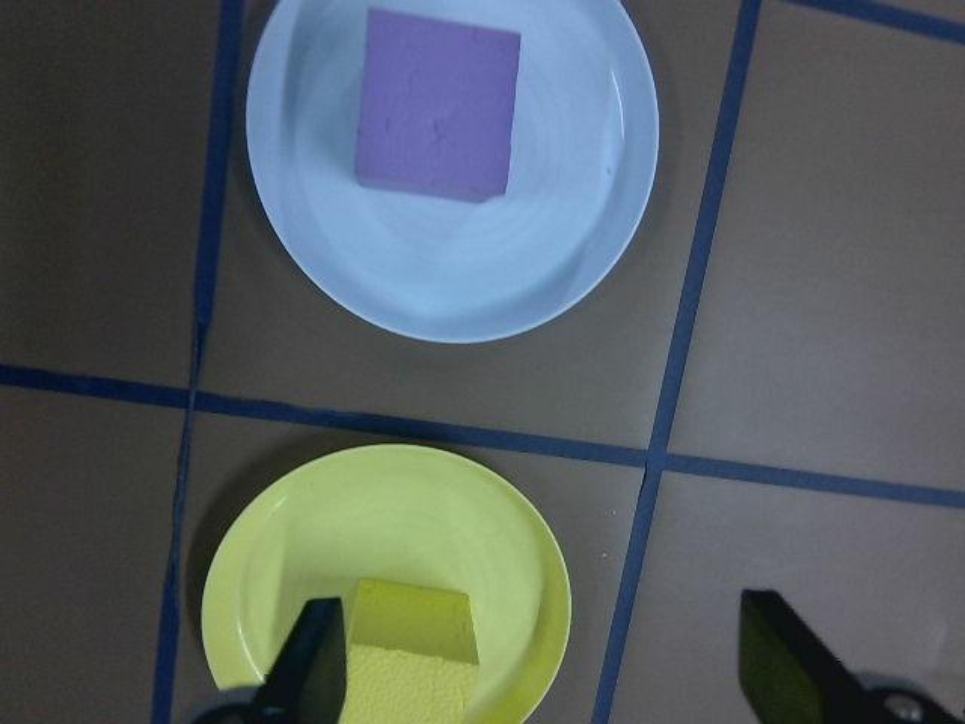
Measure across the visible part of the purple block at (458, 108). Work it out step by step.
Physical span ≈ 6.4 cm
Edge pixels: (361, 99), (513, 114)
Span in the image = √((513 - 361)² + (114 - 99)²) = 153 px
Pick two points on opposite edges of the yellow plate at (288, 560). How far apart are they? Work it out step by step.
Physical span ≈ 18.7 cm
Edge pixels: (217, 553), (570, 602)
Span in the image = √((570 - 217)² + (602 - 553)²) = 356 px
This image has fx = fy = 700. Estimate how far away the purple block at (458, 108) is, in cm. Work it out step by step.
Depth = focal length · physical span / span in the image = 700 · 6.4 / 153 = 29.3 cm
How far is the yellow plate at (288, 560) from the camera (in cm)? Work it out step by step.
Depth = focal length · physical span / span in the image = 700 · 18.7 / 356 = 36.8 cm
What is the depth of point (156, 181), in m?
0.321
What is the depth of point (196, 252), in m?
0.336
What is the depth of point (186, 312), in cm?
33.9
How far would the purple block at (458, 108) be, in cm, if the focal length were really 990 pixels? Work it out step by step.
Depth = focal length · physical span / span in the image = 990 · 6.4 / 153 = 41.4 cm
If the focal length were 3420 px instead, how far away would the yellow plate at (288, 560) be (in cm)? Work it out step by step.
Depth = focal length · physical span / span in the image = 3420 · 18.7 / 356 = 179.6 cm
